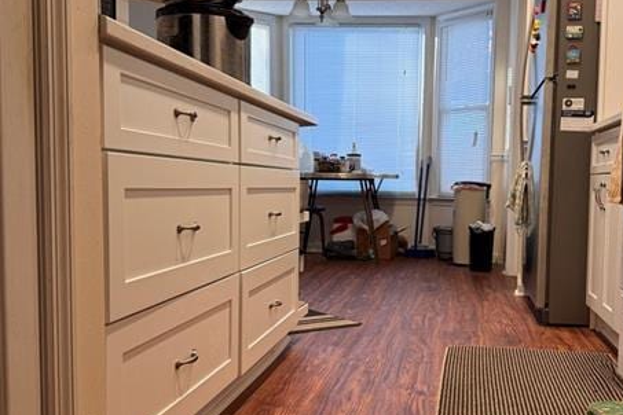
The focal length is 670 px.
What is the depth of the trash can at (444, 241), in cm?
585.2
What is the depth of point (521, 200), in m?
3.672
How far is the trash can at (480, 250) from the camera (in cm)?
511.3
